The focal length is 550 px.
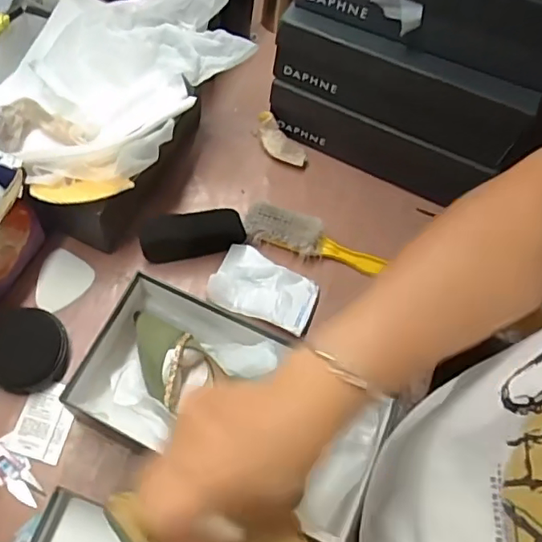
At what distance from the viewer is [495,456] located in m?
0.321

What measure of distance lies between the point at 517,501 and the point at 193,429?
0.154 meters

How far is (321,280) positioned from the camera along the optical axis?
2.326ft

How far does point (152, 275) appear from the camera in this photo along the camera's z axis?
681 mm

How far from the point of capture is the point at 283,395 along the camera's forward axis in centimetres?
31.5

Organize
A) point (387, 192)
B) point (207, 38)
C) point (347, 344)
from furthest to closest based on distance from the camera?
1. point (387, 192)
2. point (207, 38)
3. point (347, 344)

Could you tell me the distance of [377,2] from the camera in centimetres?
59.9

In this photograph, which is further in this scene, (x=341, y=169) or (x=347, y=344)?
(x=341, y=169)

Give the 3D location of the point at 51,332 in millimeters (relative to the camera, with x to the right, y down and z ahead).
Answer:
(-252, 69, 604)

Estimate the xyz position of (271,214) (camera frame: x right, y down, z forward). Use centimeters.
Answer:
(-0.5, -7.2, 69.7)

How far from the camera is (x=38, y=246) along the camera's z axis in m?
0.646

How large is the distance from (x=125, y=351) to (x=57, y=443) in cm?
11.9

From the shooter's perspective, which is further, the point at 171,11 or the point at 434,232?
the point at 171,11

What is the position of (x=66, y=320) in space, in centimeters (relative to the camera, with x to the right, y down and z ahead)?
(-24.9, 6.0, 64.1)

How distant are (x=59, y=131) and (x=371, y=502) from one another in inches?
20.32

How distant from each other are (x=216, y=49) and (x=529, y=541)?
588 mm

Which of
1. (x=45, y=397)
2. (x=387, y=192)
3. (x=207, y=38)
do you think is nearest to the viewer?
(x=45, y=397)

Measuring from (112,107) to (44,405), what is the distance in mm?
366

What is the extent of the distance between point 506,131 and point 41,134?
532 mm

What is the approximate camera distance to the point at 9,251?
594 millimetres

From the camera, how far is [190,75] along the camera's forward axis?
2.154ft

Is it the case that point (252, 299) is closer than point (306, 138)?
Yes

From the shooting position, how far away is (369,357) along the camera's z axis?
0.345m
